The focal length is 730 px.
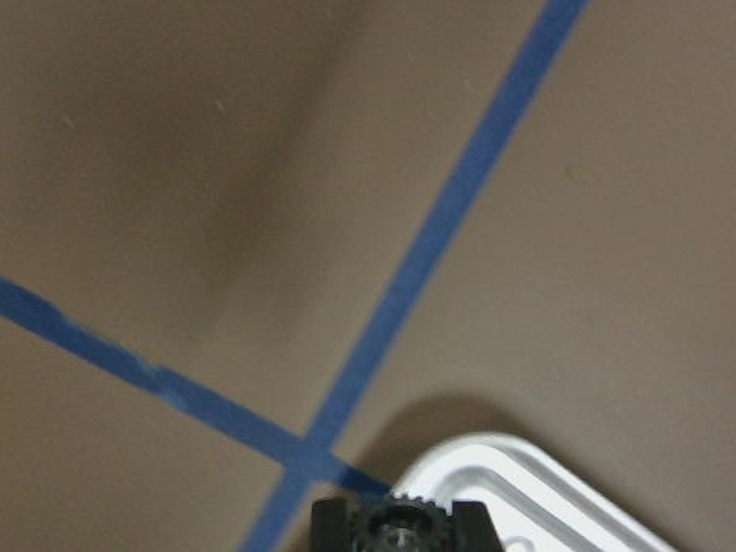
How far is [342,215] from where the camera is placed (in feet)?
0.681

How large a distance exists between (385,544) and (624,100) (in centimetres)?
14.3

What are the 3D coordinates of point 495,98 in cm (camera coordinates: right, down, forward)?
(3.6, -5.0, 20.7)

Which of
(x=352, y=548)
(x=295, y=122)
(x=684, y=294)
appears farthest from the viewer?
(x=684, y=294)

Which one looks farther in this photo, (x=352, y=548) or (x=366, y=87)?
(x=366, y=87)

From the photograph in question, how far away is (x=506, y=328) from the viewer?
0.219 metres

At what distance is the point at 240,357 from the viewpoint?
0.694 ft

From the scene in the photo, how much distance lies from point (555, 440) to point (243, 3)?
15.6 centimetres

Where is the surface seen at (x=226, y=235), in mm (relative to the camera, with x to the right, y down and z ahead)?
(-40, -11, 205)

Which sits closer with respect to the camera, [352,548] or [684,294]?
[352,548]

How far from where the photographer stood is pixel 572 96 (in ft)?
0.686

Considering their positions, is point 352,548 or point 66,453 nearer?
point 352,548

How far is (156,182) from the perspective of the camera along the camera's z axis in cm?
20.0

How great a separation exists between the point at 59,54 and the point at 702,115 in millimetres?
179

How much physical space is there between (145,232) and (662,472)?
17.4 centimetres

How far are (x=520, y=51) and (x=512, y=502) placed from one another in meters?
0.134

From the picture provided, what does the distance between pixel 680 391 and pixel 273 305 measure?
0.128 metres

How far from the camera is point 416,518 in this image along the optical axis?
0.481 ft

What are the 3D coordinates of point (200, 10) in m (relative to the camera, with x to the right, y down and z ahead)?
(-0.044, -0.070, 0.193)

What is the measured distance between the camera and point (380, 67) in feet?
0.661

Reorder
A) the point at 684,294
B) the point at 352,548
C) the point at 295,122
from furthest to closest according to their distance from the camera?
1. the point at 684,294
2. the point at 295,122
3. the point at 352,548

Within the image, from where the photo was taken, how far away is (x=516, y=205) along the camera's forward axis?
0.698 ft

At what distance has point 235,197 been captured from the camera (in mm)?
203
